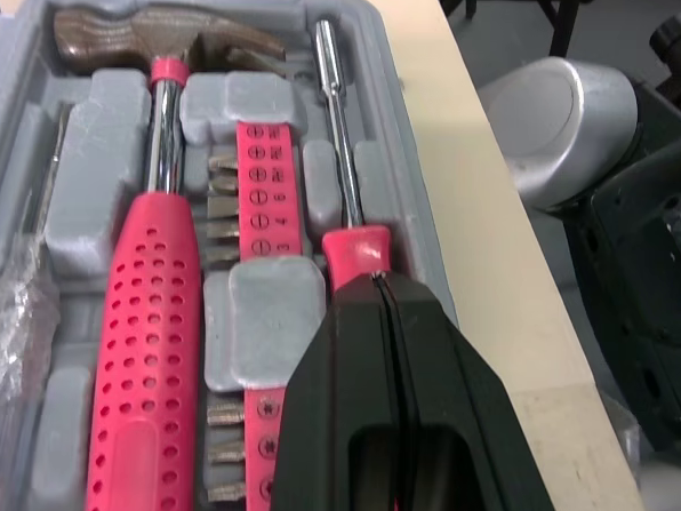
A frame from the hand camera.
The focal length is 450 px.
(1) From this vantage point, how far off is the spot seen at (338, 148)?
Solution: 12.9 cm
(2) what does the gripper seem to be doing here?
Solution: it looks like it's reaching for or grabbing a tool by its handle from the kit.
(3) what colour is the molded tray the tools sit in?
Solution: grey
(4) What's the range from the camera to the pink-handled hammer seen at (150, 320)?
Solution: 9.7 cm
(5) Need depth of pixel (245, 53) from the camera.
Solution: 14.5 cm
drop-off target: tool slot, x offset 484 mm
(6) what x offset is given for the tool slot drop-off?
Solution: the x offset given is 484 mm.
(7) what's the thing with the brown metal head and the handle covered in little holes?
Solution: it's a claw hammer.
